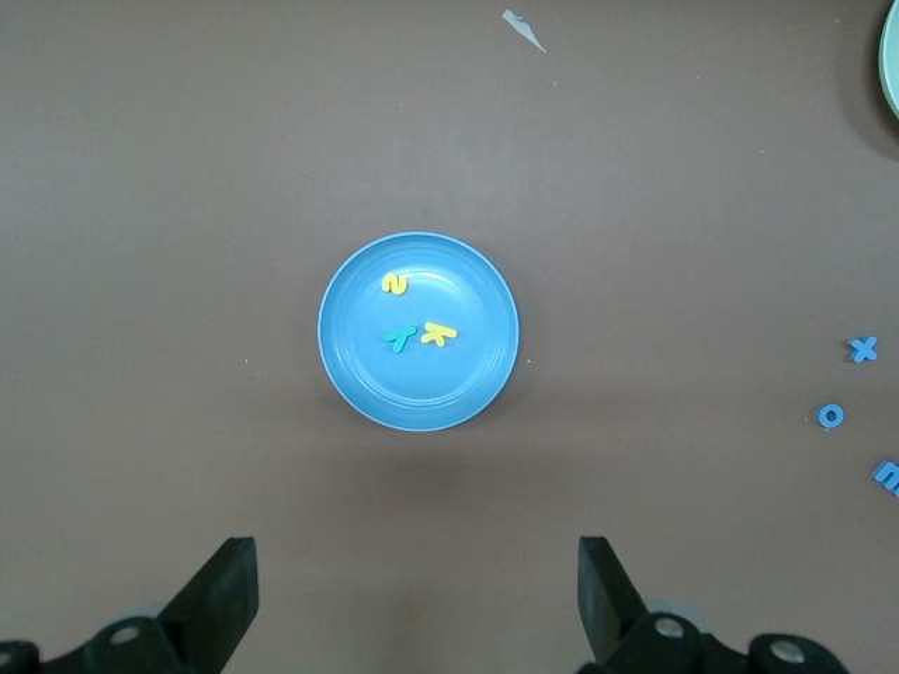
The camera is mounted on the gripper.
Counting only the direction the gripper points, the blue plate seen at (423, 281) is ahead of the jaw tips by 15.4 inches.
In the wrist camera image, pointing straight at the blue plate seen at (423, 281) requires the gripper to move up.
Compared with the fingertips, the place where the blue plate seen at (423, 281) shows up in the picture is higher.
